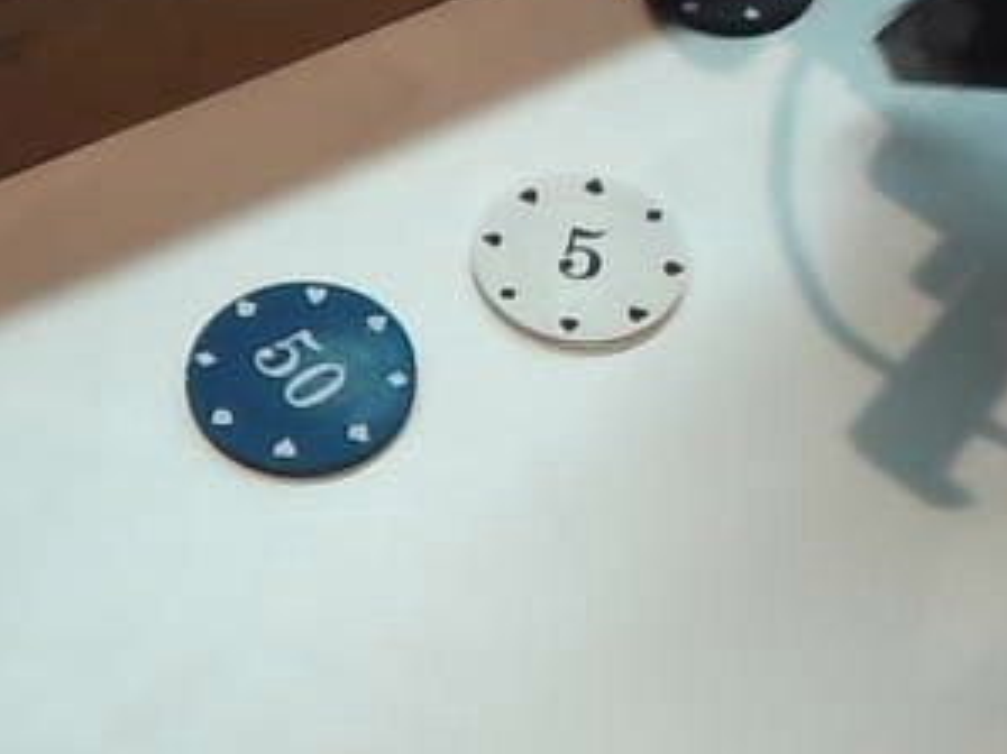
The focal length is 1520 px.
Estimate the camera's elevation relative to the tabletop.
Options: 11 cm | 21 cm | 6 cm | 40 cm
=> 21 cm
